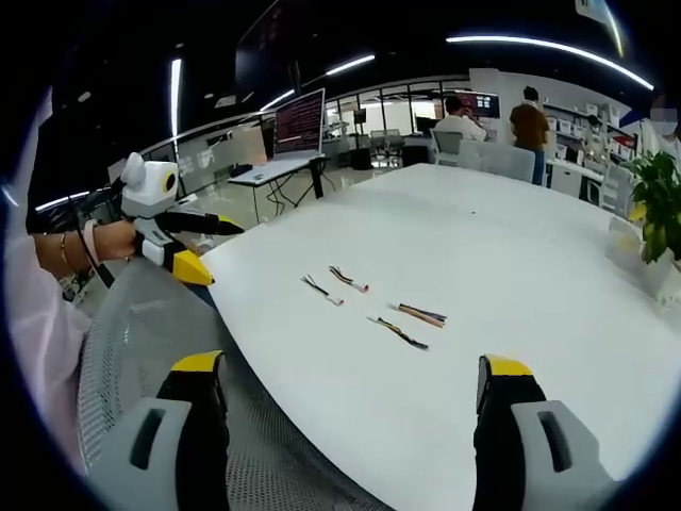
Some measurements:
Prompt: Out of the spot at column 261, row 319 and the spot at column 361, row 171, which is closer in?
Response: spot at column 261, row 319

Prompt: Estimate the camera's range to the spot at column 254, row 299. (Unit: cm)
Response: 35.8

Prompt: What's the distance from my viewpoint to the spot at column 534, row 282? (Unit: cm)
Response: 27.9

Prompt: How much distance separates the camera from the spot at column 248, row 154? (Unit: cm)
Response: 493.7

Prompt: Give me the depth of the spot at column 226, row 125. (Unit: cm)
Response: 447.5

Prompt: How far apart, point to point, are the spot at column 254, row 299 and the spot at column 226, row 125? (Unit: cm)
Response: 621.5

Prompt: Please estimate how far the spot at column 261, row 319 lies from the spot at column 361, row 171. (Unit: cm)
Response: 471.5

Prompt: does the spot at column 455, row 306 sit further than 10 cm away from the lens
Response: Yes

